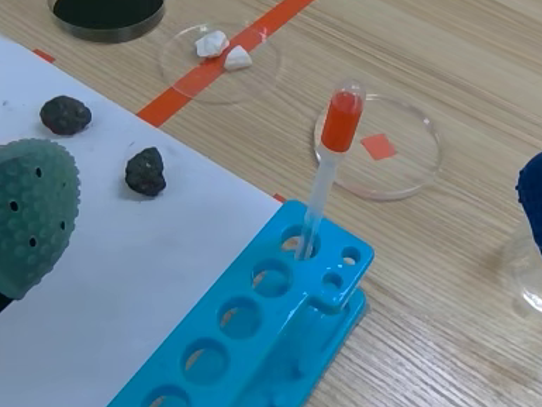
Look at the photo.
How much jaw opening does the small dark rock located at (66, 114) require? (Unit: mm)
26
